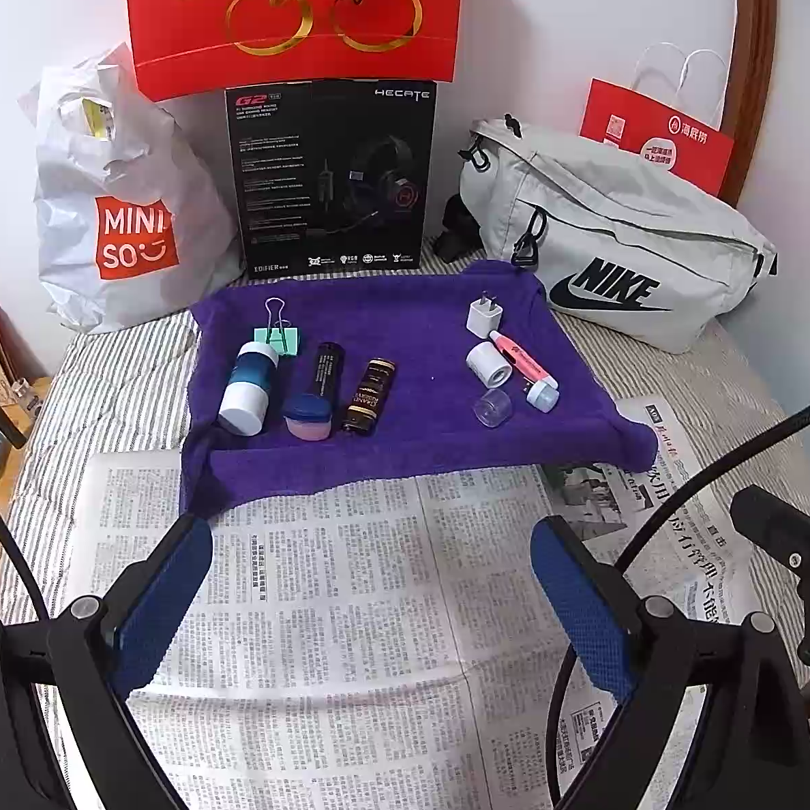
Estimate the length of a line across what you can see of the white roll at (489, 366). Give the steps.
Actual size ≈ 4.1 cm
Edge pixels: (473, 347), (504, 382)
Size in the image = sqrt((504 - 473)^2 + (382 - 347)^2) = 47 px
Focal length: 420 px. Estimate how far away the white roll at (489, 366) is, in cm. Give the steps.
Depth = focal length * actual size / size in the image = 420 * 4.1 / 47 = 36.6 cm
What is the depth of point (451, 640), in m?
0.22
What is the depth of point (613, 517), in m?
0.28
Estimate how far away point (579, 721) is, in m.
0.18
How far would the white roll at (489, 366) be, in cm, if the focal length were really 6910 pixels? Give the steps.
Depth = focal length * actual size / size in the image = 6910 * 4.1 / 47 = 602.8 cm
